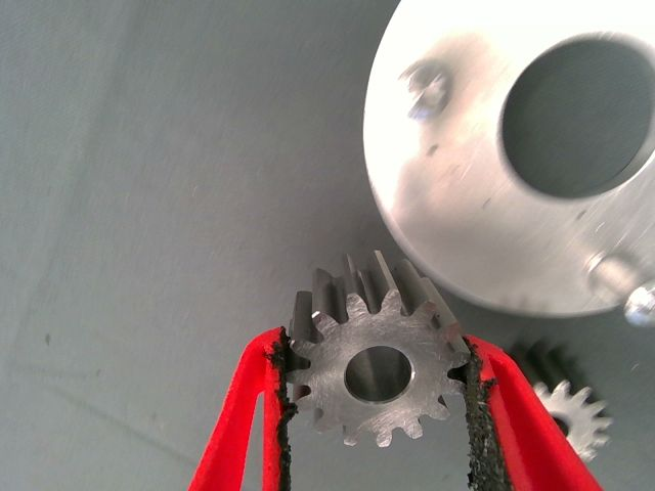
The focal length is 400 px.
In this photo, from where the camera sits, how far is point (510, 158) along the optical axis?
0.14 m

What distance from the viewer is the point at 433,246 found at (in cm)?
14.4

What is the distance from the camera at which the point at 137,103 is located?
0.14 meters

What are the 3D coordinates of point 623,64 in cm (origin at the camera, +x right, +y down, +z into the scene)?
(9.0, -5.7, 12.2)

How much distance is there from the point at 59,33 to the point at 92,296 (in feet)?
0.34

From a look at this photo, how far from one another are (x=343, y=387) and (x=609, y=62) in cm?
12.6

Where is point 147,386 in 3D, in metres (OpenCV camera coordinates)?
(-0.087, 0.064, 0.185)

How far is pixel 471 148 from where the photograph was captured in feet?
0.43

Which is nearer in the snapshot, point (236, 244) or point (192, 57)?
point (192, 57)

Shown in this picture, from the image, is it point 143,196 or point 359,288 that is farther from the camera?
point 143,196

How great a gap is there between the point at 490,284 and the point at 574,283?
0.03 metres

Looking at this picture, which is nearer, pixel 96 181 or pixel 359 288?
pixel 359 288

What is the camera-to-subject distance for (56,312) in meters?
0.18

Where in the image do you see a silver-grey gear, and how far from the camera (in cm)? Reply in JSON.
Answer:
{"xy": [373, 368], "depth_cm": 9.4}

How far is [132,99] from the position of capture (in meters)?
0.14

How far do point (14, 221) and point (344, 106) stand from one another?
144 mm

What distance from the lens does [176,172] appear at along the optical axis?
150 millimetres

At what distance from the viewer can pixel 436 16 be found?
120mm
